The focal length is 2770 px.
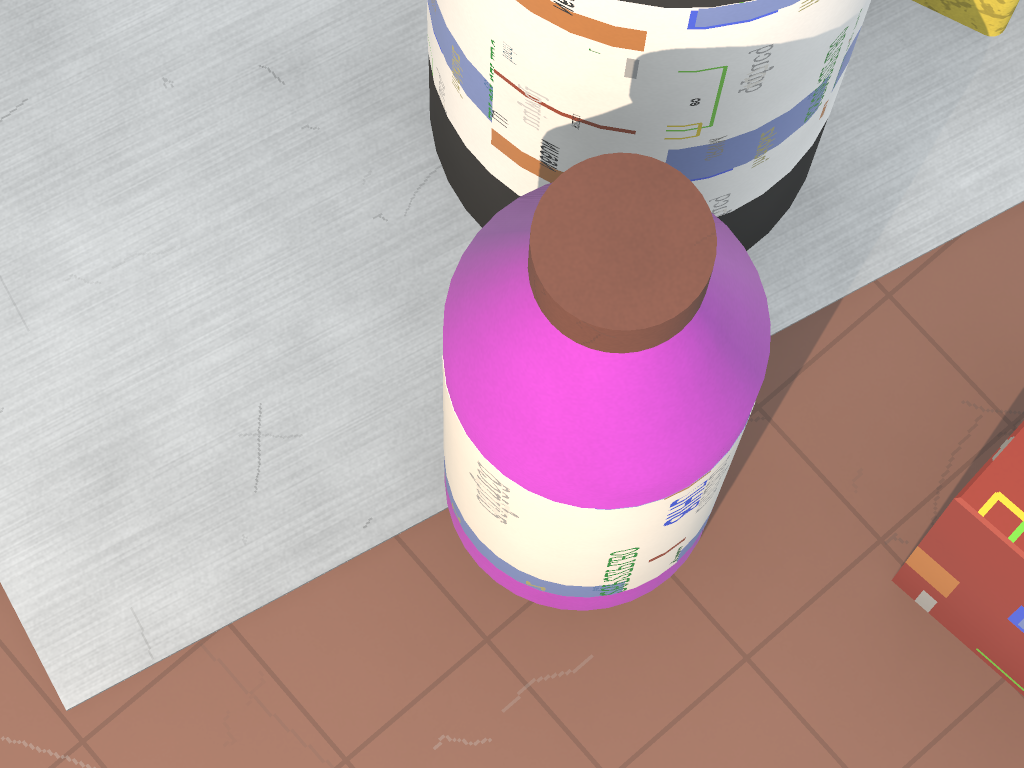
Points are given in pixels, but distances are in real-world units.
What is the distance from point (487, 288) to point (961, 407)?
16.6 cm

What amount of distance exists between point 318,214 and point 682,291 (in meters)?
0.187

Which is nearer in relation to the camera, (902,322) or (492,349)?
(492,349)

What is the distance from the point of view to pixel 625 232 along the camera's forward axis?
1.455 feet

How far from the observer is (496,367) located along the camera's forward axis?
1.557 feet

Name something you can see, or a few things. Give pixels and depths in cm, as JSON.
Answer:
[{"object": "bottle", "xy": [597, 381], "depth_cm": 46.2}]

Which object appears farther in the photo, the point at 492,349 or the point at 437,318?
the point at 437,318

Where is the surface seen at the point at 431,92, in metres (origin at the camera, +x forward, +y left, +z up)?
(0.596, 0.017, 0.063)

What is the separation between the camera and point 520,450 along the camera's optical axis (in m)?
0.481

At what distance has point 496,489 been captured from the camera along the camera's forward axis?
51.4 centimetres

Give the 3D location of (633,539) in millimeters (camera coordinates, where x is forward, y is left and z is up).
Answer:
(526, -23, -30)

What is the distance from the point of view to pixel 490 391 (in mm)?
478

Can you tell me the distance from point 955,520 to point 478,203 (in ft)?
0.438

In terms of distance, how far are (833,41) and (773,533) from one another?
0.130 metres

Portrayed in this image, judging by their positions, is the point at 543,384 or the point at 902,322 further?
the point at 902,322

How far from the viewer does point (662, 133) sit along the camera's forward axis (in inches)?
20.36

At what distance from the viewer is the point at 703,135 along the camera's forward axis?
20.50 inches

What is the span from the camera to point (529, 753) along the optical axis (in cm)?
58.3
